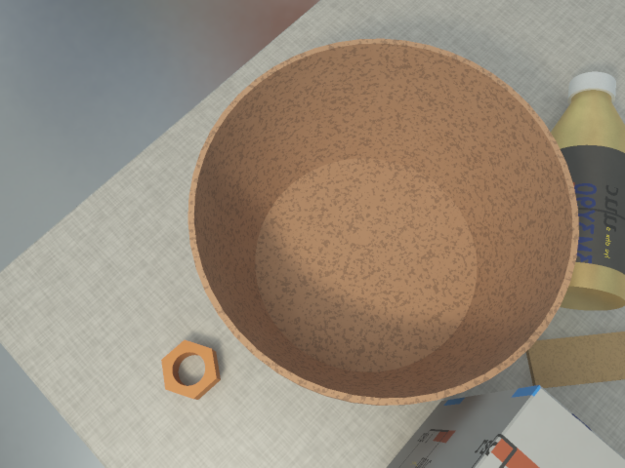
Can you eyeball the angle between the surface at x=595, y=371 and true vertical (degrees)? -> 90 degrees
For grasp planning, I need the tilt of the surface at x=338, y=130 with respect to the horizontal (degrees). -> 73 degrees
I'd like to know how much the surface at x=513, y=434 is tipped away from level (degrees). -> 1 degree
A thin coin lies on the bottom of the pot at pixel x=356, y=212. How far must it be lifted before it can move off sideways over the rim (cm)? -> 10.7 centimeters
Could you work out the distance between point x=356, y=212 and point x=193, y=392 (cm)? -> 16.2 centimeters
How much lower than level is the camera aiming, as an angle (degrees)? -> 72 degrees
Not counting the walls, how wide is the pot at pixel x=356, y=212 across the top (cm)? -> 19.2 centimeters
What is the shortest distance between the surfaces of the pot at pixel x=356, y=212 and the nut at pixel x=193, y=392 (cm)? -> 3.2 centimeters
